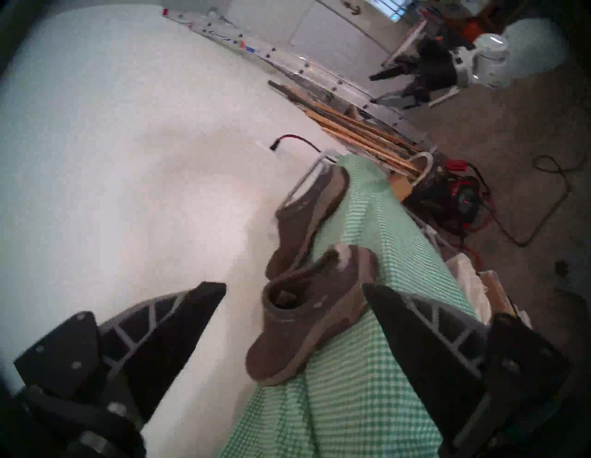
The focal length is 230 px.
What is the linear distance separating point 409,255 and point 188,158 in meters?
0.679

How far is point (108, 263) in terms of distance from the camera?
0.387 meters

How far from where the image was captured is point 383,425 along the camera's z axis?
0.438 feet

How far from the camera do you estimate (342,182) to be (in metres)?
0.380

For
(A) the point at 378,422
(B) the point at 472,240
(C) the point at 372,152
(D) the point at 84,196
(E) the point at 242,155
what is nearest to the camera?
(A) the point at 378,422

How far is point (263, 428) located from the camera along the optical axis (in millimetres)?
242

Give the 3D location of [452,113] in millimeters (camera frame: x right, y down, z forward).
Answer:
(1522, -1093, 1902)

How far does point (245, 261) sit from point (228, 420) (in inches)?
13.37

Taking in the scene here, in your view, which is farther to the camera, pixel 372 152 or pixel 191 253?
pixel 372 152

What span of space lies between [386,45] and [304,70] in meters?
2.403

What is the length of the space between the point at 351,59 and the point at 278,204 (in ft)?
12.159

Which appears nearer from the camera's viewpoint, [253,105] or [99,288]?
[99,288]

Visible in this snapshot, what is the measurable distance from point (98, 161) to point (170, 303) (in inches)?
25.18

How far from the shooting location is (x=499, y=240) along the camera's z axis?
100.1 cm

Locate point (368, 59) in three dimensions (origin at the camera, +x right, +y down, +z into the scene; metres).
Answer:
(1.176, -2.650, 3.206)

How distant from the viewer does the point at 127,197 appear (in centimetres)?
48.9

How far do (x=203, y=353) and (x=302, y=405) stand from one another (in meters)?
0.259

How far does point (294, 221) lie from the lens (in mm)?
396

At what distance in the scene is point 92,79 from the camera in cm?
63.8

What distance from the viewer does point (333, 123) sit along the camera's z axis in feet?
5.464

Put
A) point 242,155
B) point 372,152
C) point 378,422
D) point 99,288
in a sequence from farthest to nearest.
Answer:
point 372,152 > point 242,155 > point 99,288 > point 378,422

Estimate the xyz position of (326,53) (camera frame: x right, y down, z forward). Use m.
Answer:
(0.524, -2.779, 3.262)

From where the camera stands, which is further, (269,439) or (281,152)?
(281,152)
